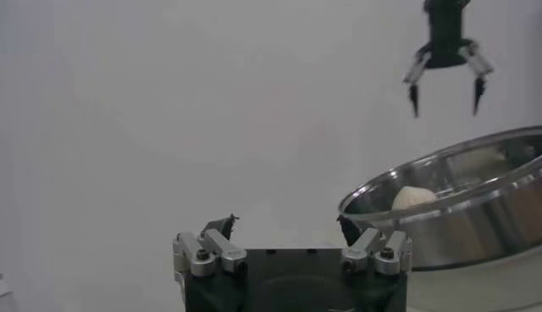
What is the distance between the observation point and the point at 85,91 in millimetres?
588

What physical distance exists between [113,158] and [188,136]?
16.4 centimetres

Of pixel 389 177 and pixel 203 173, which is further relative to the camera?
pixel 203 173

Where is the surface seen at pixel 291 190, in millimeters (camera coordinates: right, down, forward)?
(45, 78, 657)

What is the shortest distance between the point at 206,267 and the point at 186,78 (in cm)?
55.5

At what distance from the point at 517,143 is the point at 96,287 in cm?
82.2

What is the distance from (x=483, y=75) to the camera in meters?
0.415

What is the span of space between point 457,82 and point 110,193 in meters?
0.918

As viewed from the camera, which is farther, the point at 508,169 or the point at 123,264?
the point at 123,264

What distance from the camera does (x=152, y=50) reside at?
2.005ft

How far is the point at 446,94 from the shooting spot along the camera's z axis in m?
0.749

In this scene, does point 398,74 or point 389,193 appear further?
point 398,74

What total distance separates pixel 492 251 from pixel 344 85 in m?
0.501

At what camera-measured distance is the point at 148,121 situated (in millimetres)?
609

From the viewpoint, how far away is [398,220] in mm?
317

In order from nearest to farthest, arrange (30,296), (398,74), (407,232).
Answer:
(407,232)
(30,296)
(398,74)

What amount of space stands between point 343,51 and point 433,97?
0.906 feet

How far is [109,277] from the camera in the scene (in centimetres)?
59.4

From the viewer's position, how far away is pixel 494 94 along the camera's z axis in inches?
30.66

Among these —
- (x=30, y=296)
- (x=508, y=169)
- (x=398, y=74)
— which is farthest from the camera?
(x=398, y=74)

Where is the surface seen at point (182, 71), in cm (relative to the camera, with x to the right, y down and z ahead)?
(-20.1, -19.1, 62.1)

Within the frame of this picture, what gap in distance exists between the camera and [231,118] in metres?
0.638

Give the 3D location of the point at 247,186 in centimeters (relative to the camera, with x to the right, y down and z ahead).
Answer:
(-5.7, 6.8, 64.1)
